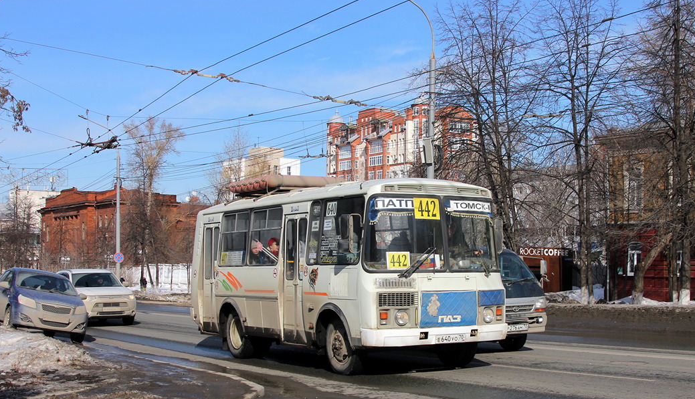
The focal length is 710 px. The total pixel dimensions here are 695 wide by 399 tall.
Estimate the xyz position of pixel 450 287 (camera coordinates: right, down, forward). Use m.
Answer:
(1.52, 1.30, 10.49)

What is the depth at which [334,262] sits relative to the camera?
11.0 m

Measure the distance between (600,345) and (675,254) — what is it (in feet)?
43.8

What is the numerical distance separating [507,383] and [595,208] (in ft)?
67.1

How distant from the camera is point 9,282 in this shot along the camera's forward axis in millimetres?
18177

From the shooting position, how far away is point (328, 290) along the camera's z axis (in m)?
11.0

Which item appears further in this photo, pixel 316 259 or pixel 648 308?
pixel 648 308

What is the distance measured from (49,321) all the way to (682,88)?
20.8 meters

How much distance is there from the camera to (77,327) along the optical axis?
16638 mm

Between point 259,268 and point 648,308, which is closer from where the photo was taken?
point 259,268

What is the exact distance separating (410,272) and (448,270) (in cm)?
72

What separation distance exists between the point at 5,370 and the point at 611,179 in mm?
23706

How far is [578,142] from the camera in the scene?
91.7 feet

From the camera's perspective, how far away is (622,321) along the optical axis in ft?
69.7

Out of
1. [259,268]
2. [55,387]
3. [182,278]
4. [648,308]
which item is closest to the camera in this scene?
[55,387]

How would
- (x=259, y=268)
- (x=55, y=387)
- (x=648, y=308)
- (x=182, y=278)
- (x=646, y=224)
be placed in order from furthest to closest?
(x=182, y=278) > (x=646, y=224) > (x=648, y=308) > (x=259, y=268) > (x=55, y=387)

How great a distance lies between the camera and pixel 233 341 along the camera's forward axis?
14.2 m

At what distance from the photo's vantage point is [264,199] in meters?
13.5

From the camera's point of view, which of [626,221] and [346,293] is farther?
[626,221]

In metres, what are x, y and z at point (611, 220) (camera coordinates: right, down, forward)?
(10.60, 0.85, 28.19)

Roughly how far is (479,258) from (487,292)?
1.76 ft

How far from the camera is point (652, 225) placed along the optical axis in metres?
25.3

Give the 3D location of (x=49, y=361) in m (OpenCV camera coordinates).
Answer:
(-4.54, 2.46, 11.11)
